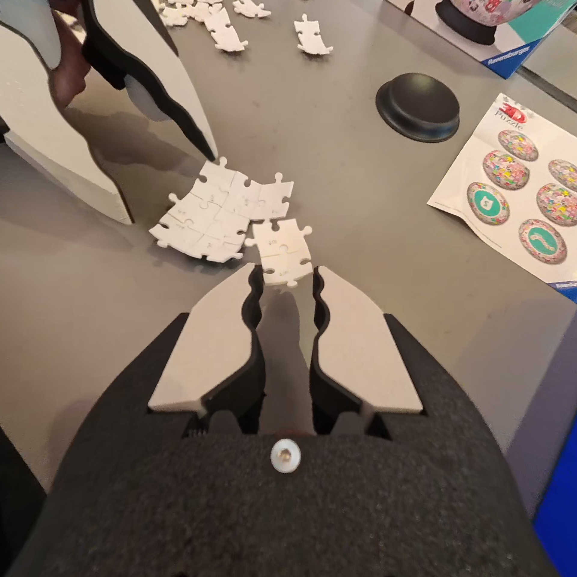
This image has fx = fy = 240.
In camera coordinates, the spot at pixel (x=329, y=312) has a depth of 0.09 m.
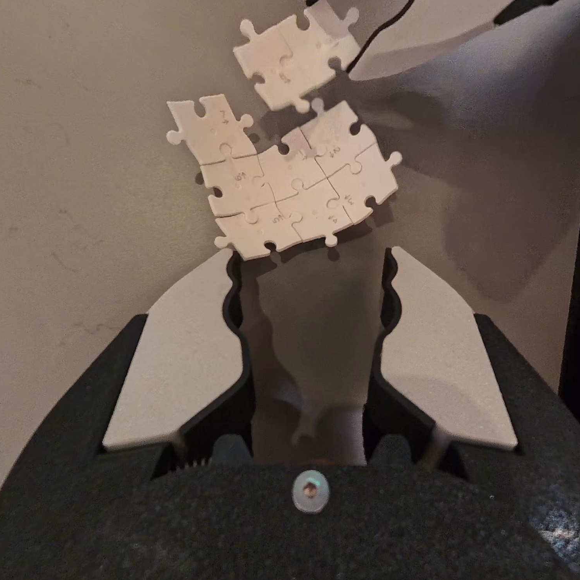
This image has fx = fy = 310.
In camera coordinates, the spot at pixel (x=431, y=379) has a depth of 0.07 m.
